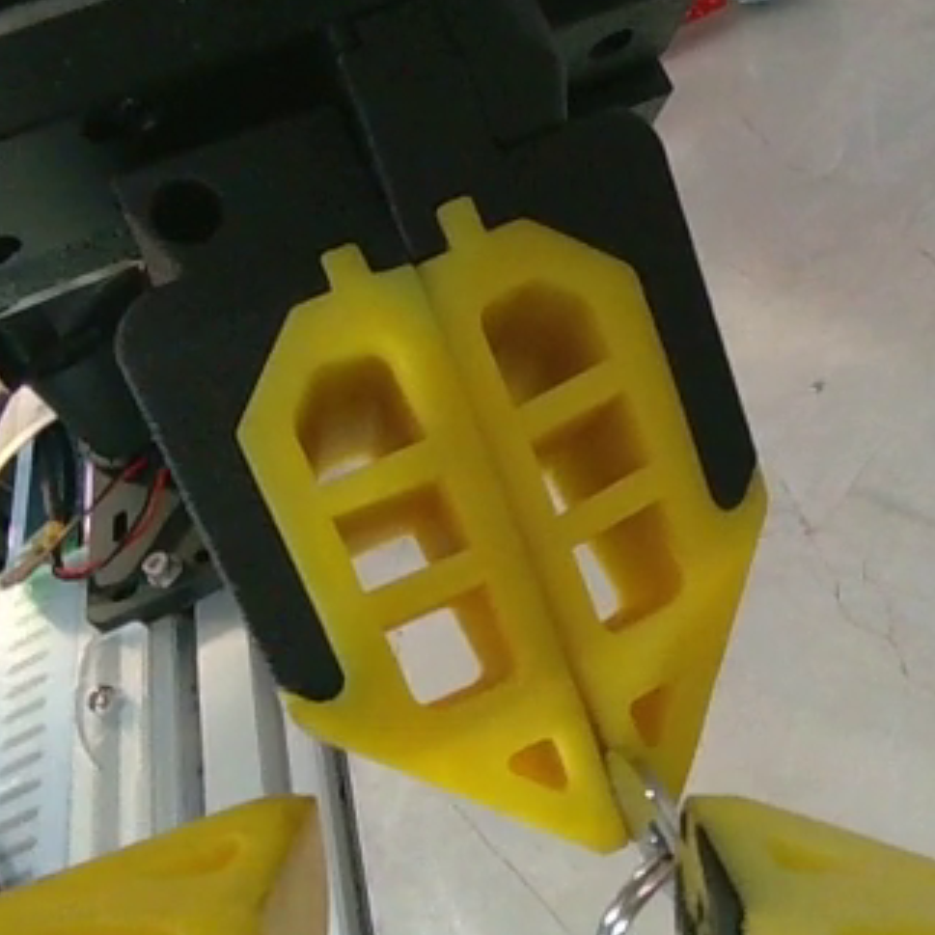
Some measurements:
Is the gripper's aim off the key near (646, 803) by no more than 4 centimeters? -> yes
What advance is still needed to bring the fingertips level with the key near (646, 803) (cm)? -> about 1.4 centimeters
